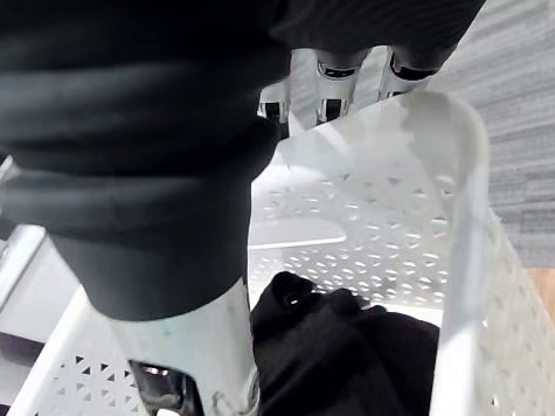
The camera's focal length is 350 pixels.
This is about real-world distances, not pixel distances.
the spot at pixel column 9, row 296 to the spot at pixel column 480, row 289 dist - 51.4 centimetres
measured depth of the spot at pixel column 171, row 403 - 7.0 centimetres
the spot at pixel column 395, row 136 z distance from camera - 12.4 centimetres
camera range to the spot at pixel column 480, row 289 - 8.0 centimetres
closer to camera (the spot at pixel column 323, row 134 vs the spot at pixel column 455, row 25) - The spot at pixel column 455, row 25
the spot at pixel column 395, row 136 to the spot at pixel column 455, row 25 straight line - 5.3 centimetres
